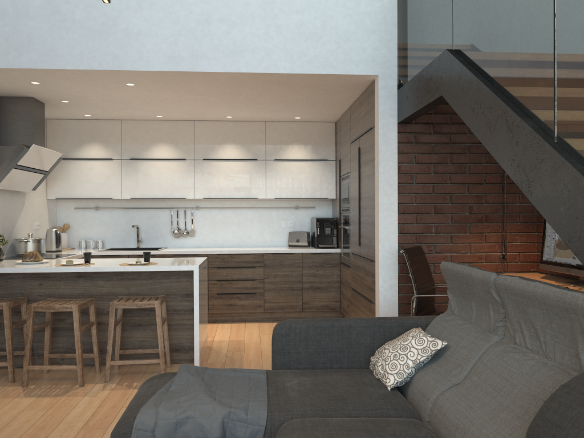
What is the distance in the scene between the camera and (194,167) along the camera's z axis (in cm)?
612

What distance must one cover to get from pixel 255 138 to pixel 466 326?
4.16 meters

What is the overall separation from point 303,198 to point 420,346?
3.81 meters

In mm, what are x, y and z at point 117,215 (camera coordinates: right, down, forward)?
(-2191, -39, 6339)

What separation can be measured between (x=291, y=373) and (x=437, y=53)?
228cm

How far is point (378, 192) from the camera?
4.17m

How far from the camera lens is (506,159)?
2402mm

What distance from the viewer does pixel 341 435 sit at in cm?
191

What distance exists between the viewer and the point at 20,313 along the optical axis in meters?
4.15

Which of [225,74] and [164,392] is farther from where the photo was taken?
[225,74]

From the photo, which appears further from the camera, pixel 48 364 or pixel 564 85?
pixel 48 364

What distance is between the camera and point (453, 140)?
422 cm

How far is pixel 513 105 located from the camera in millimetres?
2398

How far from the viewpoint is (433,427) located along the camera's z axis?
213 centimetres

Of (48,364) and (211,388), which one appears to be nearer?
(211,388)

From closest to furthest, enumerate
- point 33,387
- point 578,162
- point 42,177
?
1. point 578,162
2. point 33,387
3. point 42,177

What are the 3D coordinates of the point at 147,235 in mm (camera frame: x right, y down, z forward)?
(-1821, 212, 6370)

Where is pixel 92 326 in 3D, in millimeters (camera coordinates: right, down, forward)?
(-1572, 848, 3989)

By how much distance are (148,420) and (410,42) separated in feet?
10.7

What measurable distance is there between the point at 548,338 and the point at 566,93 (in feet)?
3.16

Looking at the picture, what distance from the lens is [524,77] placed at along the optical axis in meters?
2.32

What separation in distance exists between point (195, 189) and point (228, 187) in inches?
15.6

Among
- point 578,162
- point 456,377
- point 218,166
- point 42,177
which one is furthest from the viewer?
point 218,166
